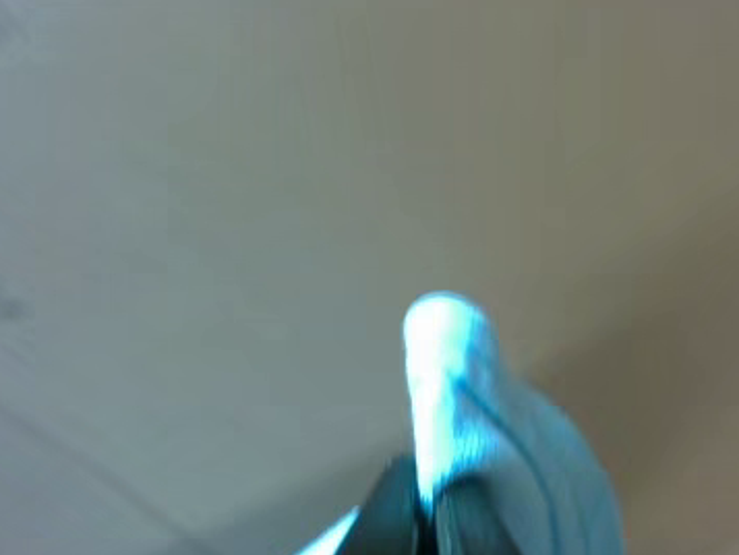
[request] At what distance from the camera does pixel (557, 191) appear? Don't use digits.
[reply] Fourteen inches
[request] What's the camera depth reading for pixel (110, 495)? Don't use digits.
[reply] Sixteen inches
[request] Say which is nearer to the lens: pixel (375, 388) or pixel (63, 13).
[reply] Pixel (63, 13)
[request] Please identify which of pixel (187, 402) and pixel (673, 531) is nearest the camera.
[reply] Pixel (187, 402)
[request] Quick one: depth of pixel (261, 197)? Don't use digits.
[reply] Thirteen inches
[request] Not the pixel distance, the real one: how far is pixel (673, 531) from pixel (187, 402)? Don't use digits.
[reply] Fifteen inches
